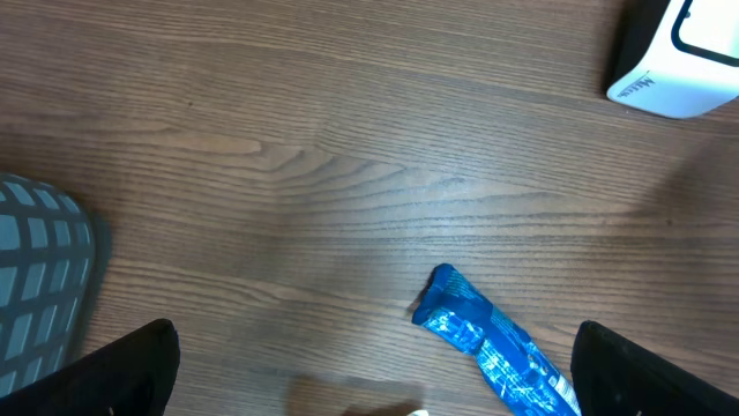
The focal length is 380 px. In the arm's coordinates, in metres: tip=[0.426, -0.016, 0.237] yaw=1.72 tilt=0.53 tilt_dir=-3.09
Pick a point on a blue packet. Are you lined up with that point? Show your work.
Blue packet: at (455, 312)
Going straight down, the gripper lands at: (353, 266)
Offset right in the picture ~ 0.084 m
Offset up in the picture ~ -0.034 m
Picture right, in the arm's axes = (cos(yaw), sin(yaw)) = (cos(1.72), sin(1.72)) = (-0.149, 0.989)
Picture up, in the arm's axes = (-sin(yaw), cos(yaw)) = (-0.989, -0.149)
Move = offset right * picture right + offset up * picture up = 0.084 * (-0.149, 0.989) + (-0.034) * (-0.989, -0.149) = (0.021, 0.088) m
Target = tip + move = (0.426, -0.016) + (0.021, 0.088) = (0.447, 0.072) m
Length of the move = sqrt(0.021**2 + 0.088**2) = 0.090 m
Lined up (within 0.02 m)? 0.090 >= 0.02, so no
